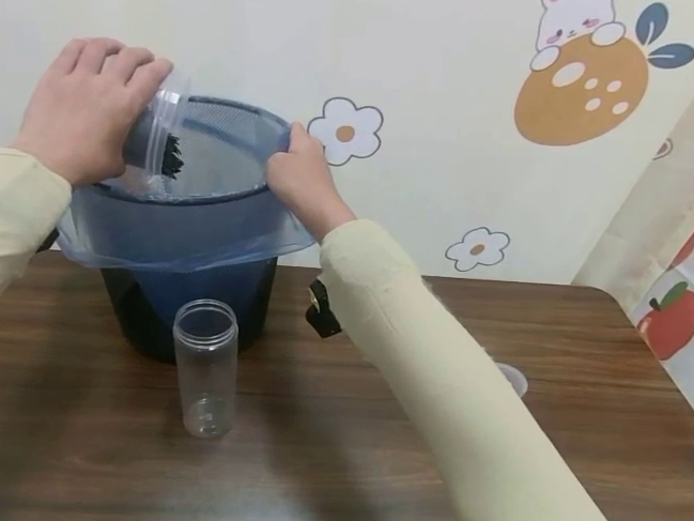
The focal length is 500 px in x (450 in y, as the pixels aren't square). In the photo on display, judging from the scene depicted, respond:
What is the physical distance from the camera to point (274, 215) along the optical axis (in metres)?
0.446

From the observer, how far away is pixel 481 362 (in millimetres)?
286

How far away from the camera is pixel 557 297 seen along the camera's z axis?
0.820 m

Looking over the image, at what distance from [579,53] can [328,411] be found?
0.496 metres

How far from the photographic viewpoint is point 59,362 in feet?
1.773

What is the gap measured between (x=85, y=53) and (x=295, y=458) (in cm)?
43.7

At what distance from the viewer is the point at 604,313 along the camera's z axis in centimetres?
80.4

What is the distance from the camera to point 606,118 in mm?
622

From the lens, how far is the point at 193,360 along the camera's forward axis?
16.94 inches

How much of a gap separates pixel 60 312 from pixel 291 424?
13.75 inches

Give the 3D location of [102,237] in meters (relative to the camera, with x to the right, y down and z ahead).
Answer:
(-0.220, -0.025, 0.428)

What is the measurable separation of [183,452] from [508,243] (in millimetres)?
540

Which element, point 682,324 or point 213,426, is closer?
point 213,426

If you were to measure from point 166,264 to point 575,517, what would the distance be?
0.360 m

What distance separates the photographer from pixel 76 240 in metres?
0.432

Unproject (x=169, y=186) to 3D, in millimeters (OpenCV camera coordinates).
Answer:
(-205, -95, 565)

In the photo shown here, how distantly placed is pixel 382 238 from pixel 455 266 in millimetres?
449

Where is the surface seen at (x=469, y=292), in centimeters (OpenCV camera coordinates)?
(18.6, 5.5, 79.3)

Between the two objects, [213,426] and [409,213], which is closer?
[213,426]

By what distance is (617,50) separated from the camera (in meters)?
0.582
